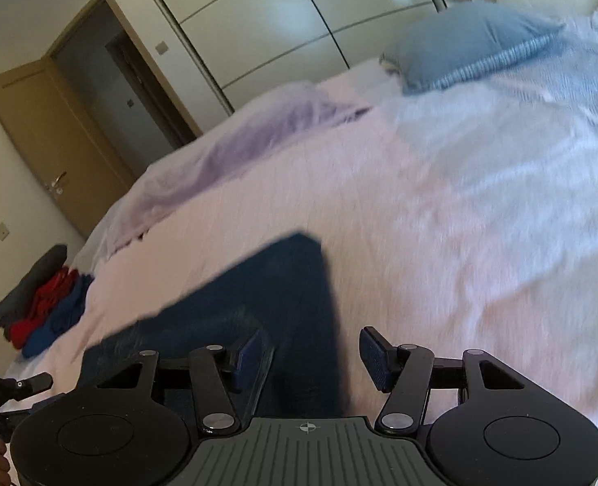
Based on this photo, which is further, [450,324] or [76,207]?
[76,207]

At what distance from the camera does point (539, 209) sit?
7.53 inches

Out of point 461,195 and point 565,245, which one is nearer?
point 565,245

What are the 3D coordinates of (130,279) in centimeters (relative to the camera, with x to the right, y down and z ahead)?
(-34.4, 6.9, 55.0)

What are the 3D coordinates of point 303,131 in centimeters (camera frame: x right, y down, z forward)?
(0.8, -24.2, 63.0)

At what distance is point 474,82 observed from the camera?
0.454m

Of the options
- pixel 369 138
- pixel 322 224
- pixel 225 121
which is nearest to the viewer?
pixel 322 224

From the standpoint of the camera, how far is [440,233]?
0.769ft

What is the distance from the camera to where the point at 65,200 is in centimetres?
167.5

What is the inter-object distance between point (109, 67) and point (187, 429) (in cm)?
388.4

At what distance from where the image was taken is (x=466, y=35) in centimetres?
46.4

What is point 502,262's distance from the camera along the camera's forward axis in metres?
0.182

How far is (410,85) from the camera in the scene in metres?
0.541

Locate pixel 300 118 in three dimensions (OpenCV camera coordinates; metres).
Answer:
(0.002, -0.277, 0.637)

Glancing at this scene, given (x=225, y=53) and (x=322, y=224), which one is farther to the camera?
(x=225, y=53)

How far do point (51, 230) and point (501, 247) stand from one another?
232.3 cm

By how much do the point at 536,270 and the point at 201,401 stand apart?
21.0 cm

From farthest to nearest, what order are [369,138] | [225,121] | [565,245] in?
[225,121], [369,138], [565,245]

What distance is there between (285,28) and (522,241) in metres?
2.112

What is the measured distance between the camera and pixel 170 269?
0.476 m

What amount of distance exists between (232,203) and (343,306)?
0.370m

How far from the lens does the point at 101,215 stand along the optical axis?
197.8 cm

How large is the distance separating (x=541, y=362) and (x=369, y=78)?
0.895 meters
